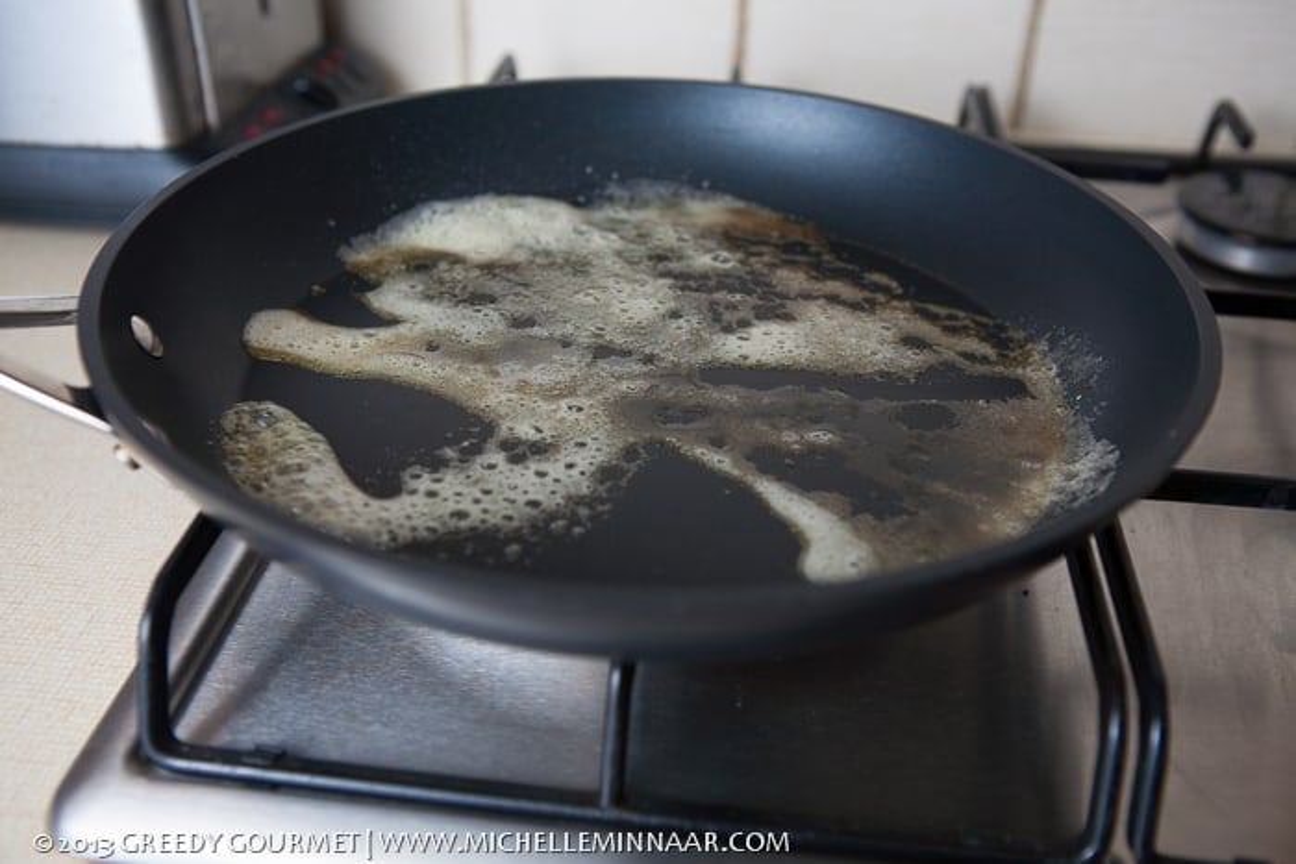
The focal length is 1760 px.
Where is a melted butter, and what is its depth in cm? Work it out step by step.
Pixel: (682, 380)
Endpoints: (245, 335), (1111, 454)
Size in the image = sqrt((1111 - 245)^2 + (454 - 335)^2) = 874 px
Physical size ≈ 21.0 cm
Depth = focal length * physical size / size in the image = 1760 * 21.0 / 874 = 42.3 cm
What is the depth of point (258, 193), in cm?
43.8
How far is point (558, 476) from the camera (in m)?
0.390
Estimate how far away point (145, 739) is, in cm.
34.4
